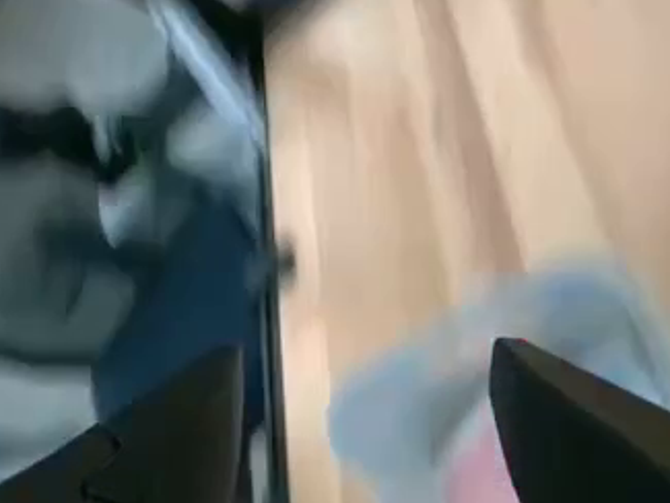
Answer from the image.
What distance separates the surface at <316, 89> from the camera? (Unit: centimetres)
51.2cm
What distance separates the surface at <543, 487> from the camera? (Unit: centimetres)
8.8cm
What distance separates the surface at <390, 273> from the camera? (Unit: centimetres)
39.1cm
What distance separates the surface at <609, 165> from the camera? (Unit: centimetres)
31.0cm
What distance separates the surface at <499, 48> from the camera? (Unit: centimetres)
38.2cm
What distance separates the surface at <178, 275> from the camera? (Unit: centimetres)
120.5cm
